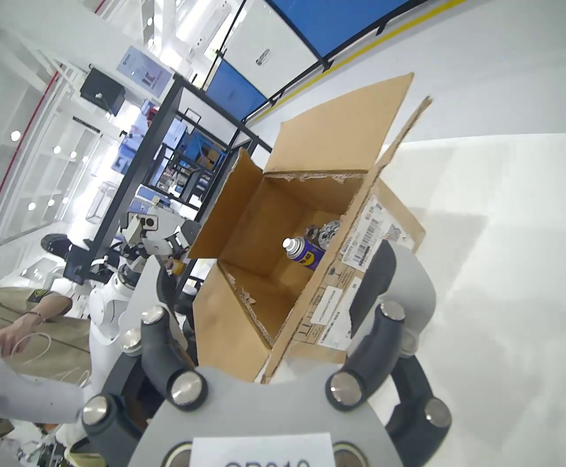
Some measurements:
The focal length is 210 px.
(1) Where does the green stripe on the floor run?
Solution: The stripe is yellow, beside the blue and white panels.
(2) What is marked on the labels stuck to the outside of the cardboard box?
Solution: The white labels have printed text and a black barcode.
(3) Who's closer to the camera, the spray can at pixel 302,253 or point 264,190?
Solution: The spray can at pixel 302,253
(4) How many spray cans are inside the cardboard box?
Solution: One
